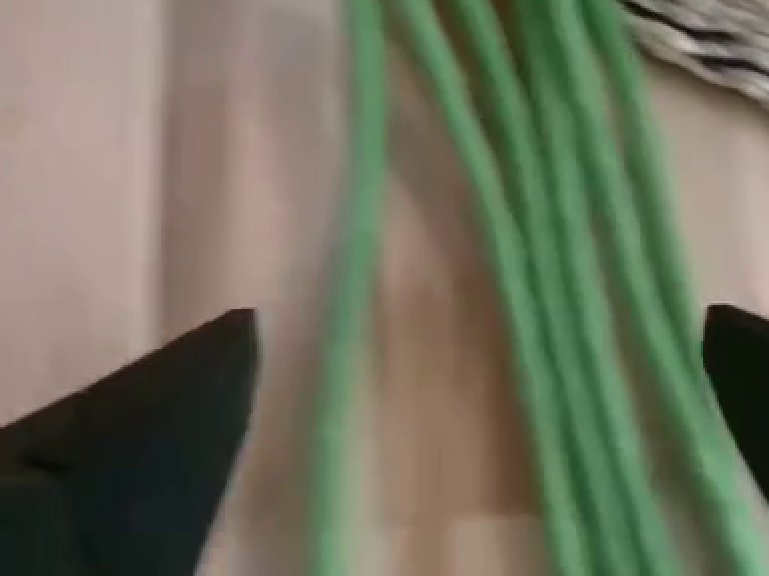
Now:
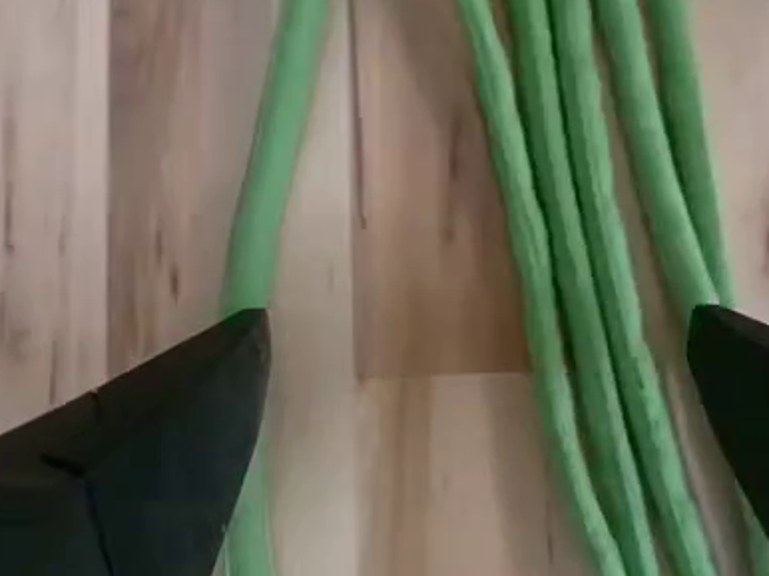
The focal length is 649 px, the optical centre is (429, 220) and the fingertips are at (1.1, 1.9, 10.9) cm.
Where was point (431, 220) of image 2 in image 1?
[445, 376]
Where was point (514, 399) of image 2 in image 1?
[524, 539]
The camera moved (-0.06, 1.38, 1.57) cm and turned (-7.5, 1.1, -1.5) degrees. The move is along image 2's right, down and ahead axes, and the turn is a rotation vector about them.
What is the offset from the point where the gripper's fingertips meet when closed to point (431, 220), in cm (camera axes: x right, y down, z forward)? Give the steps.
In image 1: (445, 376)
Lens distortion: small
With the camera's turn undone = (445, 376) rotated by (7.5, -1.1, 1.5) degrees = (429, 289)
Disparity in y = 289 − 220 = 69 px
Pixels from centre = 289 − 220 = 69 px
Depth = (focal length × move down − pixels from centre × move ahead) ÷ disparity = (649 × 1.38 − 69 × 1.57) ÷ 69 = (895.62 − 108.33) ÷ 69 = 787.29 ÷ 69 = 11.4 cm
Right of the camera = (x − centre x) × depth ÷ focal length = (431 − 429) × 11.4 ÷ 649 = 0.0 cm
Down from the camera = (y − centre y) × depth ÷ focal length = (220 − 220) × 11.4 ÷ 649 = 0.0 cm
From the fingertips = (right, down, depth) − fingertips = (0.0, 0.0, 11.4) − (1.1, 1.9, 10.9) = (-1.1, -1.9, 0.5) cm
Between the fingers? maybe
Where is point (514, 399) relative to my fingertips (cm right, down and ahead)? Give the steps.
In image 1: (524, 539)
Lens distortion: small
With the camera's turn undone = (524, 539) rotated by (7.5, -1.1, 1.5) degrees = (500, 441)
Disparity in y = 441 − 399 = 42 px
Pixels from centre = 441 − 220 = 221 px
Depth = (focal length × move down − pixels from centre × move ahead) ÷ disparity = (649 × 1.38 − 221 × 1.57) ÷ 42 = (895.62 − 346.97) ÷ 42 = 548.65 ÷ 42 = 13.1 cm
Right of the camera = (x − centre x) × depth ÷ focal length = (514 − 429) × 13.1 ÷ 649 = 1.7 cm
Down from the camera = (y − centre y) × depth ÷ focal length = (399 − 220) × 13.1 ÷ 649 = 3.6 cm
From the fingertips = (right, down, depth) − fingertips = (1.7, 3.6, 13.1) − (1.1, 1.9, 10.9) = (0.6, 1.7, 2.2) cm
Between the fingers? no
